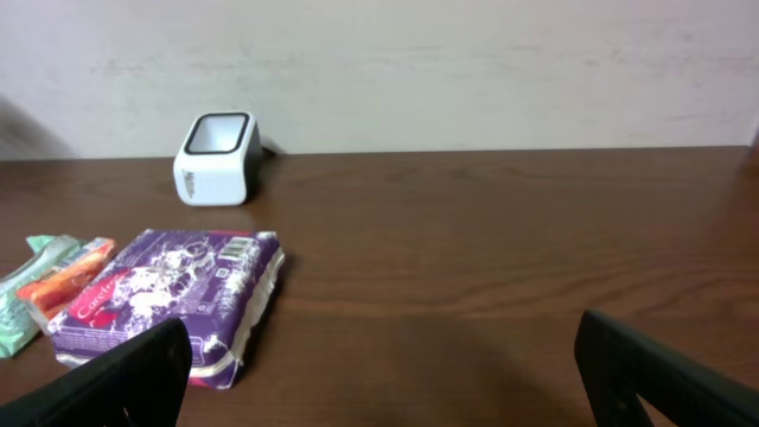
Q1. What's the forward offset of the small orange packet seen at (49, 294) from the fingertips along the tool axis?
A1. That'd be 16.1 cm.

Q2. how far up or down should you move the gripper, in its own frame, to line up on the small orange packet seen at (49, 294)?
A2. The up/down offset of the small orange packet seen at (49, 294) from the tool axis, in the end effector's frame, is 10.4 cm down.

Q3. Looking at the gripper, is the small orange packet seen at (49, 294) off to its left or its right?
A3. It's left for the small orange packet seen at (49, 294).

